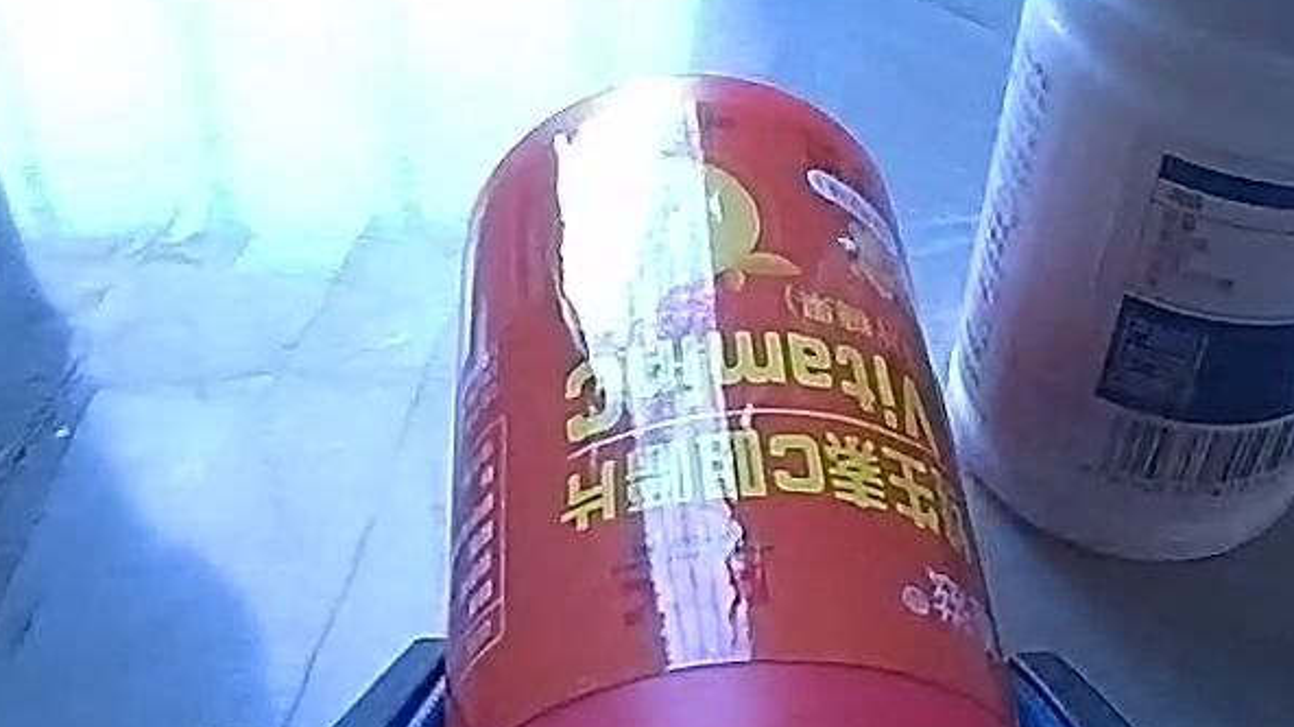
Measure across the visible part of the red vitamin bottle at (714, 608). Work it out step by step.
Real span ≈ 4.2 cm
Endpoints: (446, 622), (986, 595)
Span in the image = √((986 − 446)² + (622 − 595)²) = 541 px
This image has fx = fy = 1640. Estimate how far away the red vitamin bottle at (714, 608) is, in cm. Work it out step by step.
Depth = focal length × real span ÷ span in the image = 1640 × 4.2 ÷ 541 = 12.7 cm
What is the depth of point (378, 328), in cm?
21.1
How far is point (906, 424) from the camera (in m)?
0.14
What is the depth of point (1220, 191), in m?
0.15
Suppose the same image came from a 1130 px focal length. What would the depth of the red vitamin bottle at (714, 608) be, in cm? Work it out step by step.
Depth = focal length × real span ÷ span in the image = 1130 × 4.2 ÷ 541 = 8.8 cm
